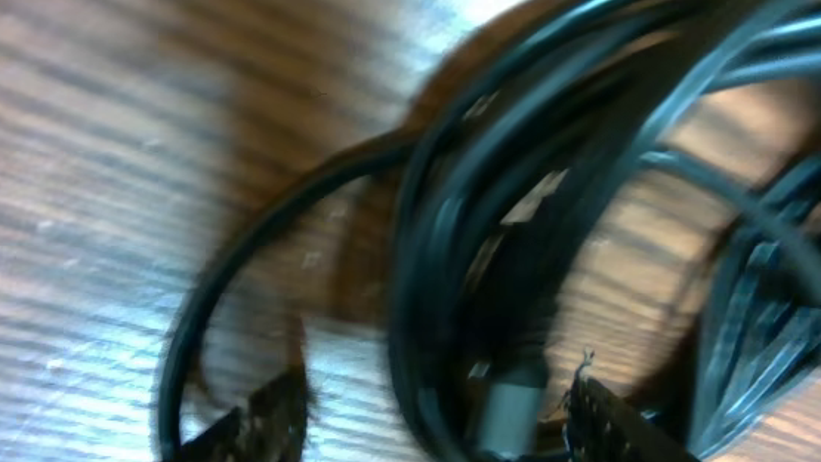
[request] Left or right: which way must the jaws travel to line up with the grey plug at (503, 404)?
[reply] The grey plug at (503, 404)? right.
